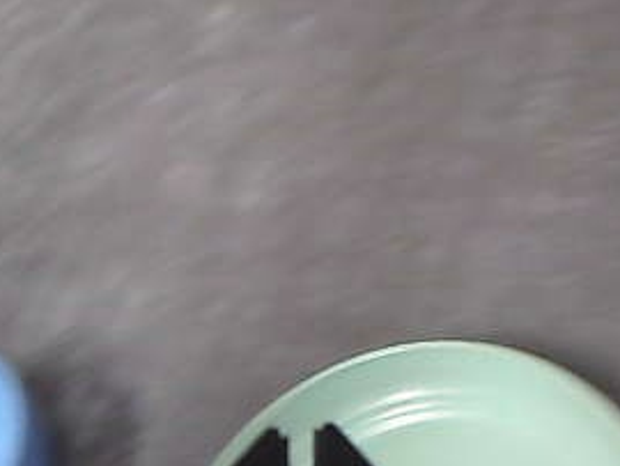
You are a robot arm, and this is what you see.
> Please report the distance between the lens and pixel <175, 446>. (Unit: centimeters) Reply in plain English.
The camera is separated from pixel <175, 446> by 47.9 centimetres.
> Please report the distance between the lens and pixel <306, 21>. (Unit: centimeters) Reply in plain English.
The camera is separated from pixel <306, 21> by 63.3 centimetres.
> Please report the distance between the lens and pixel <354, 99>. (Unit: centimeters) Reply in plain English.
The camera is separated from pixel <354, 99> by 56.7 centimetres.
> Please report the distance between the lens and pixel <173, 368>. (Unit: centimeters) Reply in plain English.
The camera is separated from pixel <173, 368> by 50.9 centimetres.
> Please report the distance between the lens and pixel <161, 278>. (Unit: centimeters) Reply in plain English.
The camera is separated from pixel <161, 278> by 55.5 centimetres.
